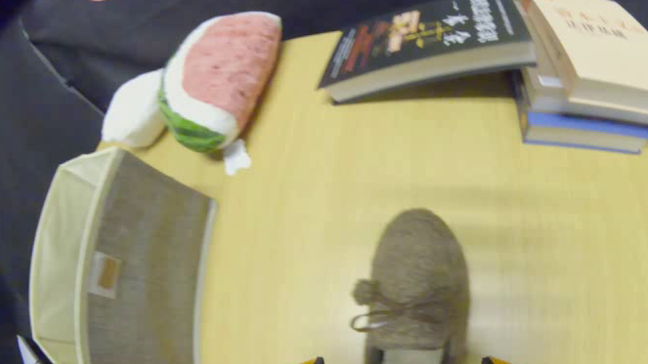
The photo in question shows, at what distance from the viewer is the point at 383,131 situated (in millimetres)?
379

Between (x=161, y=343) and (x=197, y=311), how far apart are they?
7.7cm

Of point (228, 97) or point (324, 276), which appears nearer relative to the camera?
point (324, 276)

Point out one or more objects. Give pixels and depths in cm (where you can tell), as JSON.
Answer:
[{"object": "brown shoe", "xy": [413, 329], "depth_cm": 18.2}, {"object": "tabletop", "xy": [579, 279], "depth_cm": 20.2}, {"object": "watermelon-slice toy", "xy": [217, 81], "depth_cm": 39.1}, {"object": "beige fabric box", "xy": [115, 270]}]

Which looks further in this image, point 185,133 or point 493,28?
point 185,133

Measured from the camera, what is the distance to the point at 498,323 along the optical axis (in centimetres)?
21.4

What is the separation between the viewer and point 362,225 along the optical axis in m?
0.320

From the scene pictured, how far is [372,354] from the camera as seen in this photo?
23.3cm

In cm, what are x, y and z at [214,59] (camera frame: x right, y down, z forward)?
(-16.8, -20.3, 39.9)

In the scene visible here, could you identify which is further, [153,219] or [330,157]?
[330,157]

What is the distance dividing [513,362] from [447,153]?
0.258 metres

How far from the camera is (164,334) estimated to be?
281 millimetres

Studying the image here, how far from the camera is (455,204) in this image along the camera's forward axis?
29.3 cm

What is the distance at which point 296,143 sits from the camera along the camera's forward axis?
42.0 centimetres

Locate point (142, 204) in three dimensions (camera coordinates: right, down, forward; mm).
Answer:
(-196, 17, 291)

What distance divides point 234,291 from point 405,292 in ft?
0.718

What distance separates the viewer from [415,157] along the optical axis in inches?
13.43

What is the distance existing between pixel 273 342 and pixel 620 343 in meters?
0.349
